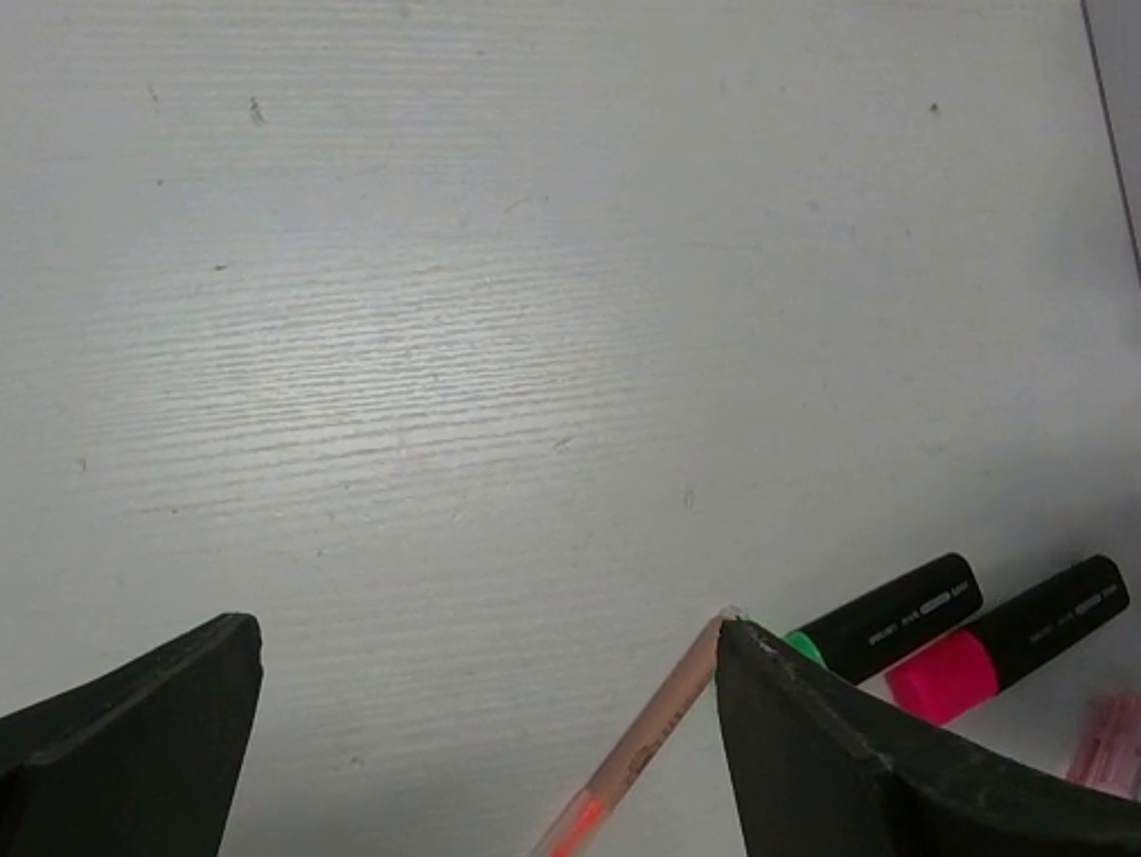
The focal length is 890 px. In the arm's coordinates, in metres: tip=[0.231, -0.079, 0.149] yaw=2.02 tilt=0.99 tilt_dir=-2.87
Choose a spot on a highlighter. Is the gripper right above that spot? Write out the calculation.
Highlighter: at (1051, 619)
Where the gripper would land: (388, 626)
Offset right in the picture ≈ 0.243 m
Offset up in the picture ≈ 0.003 m
Picture right, in the arm's axes = (cos(yaw), sin(yaw)) = (cos(2.02), sin(2.02)) = (-0.434, 0.901)
Picture up, in the arm's axes = (-sin(yaw), cos(yaw)) = (-0.901, -0.434)
Move = offset right × picture right + offset up × picture up = 0.243 × (-0.434, 0.901) + 0.003 × (-0.901, -0.434) = (-0.108, 0.218) m
Target = tip + move = (0.231, -0.079) + (-0.108, 0.218) = (0.123, 0.139) m
Length of the move = √((-0.108)² + 0.218²) = 0.243 m
Lined up (within 0.02 m)? 0.243 ≥ 0.02, so no
